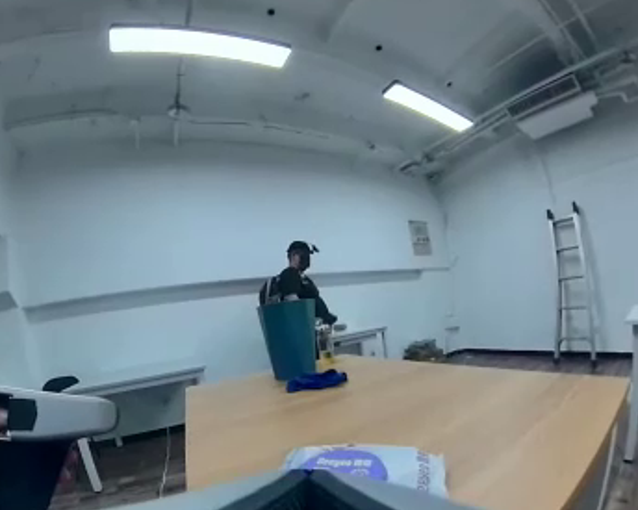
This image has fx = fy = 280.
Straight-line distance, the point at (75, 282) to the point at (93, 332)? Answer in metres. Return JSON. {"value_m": 0.48}
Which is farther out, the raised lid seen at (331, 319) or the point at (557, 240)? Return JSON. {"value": null}
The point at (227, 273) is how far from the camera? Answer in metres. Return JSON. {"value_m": 2.73}
